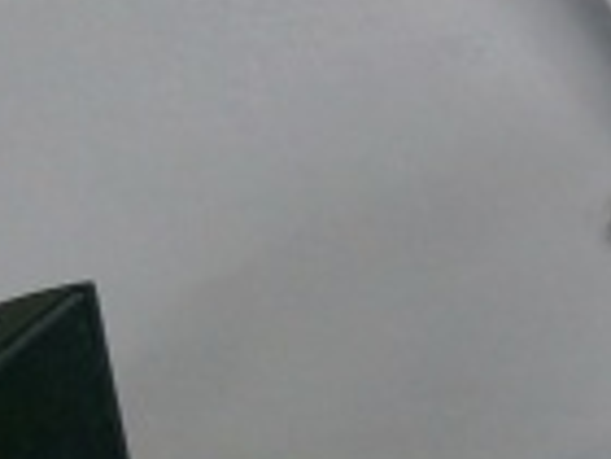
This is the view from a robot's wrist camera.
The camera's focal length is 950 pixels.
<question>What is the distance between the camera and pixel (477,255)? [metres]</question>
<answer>From the viewpoint of this photo, pixel (477,255) is 0.153 m away.</answer>
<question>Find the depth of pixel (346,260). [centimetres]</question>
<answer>The camera is separated from pixel (346,260) by 15.7 cm.</answer>
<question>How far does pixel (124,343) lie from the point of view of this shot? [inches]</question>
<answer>The depth of pixel (124,343) is 6.2 in.</answer>
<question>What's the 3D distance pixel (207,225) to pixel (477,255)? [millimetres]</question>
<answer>Going straight from pixel (207,225) to pixel (477,255) covers 45 mm.</answer>
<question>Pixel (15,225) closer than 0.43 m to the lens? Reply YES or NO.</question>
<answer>YES</answer>
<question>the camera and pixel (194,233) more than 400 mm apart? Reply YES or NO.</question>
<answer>NO</answer>
